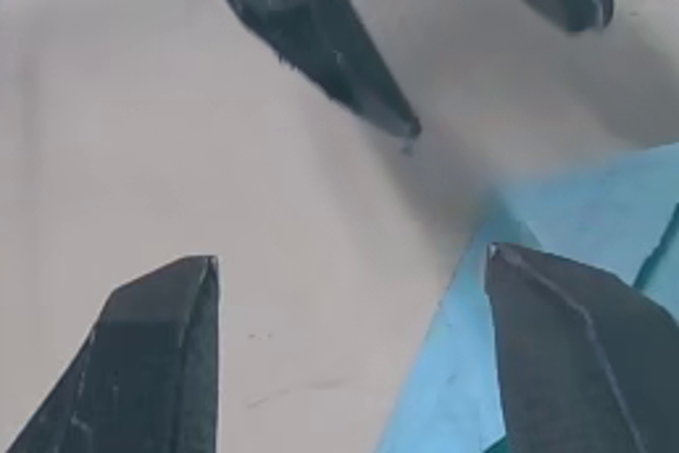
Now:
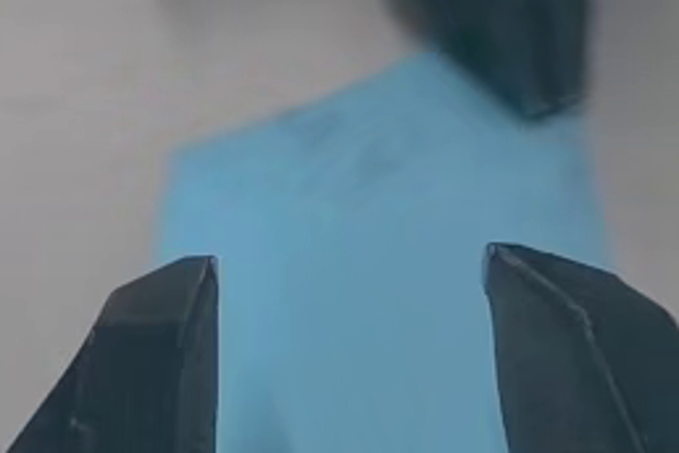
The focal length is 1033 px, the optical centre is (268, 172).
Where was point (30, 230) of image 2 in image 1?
out of view
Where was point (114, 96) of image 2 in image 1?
[353, 317]
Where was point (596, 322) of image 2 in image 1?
on the gripper
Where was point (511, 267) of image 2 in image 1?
on the gripper
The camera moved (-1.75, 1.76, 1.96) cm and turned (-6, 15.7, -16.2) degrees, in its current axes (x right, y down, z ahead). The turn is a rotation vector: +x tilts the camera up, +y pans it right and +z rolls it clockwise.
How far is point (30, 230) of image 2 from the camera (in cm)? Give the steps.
Same point in image 1: out of view, so can't triangulate
Depth ≈ 17.4 cm
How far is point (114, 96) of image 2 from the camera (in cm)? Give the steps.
Same point in image 1: (353, 317)
Lens distortion: small
Corrected for the turn = (353, 317) rotated by (6, -15.7, 16.2) degrees = (42, 188)
Parallax in y = 188 - 96 = 92 px
Pixels from centre = 188 - 172 = 16 px
Depth = (focal length · move down - pixels from centre · move ahead) / parallax = (1033 · 1.76 - 16 · 1.96) / 92 = (1818.08 - 31.36) / 92 = 1786.72 / 92 = 19.4 cm
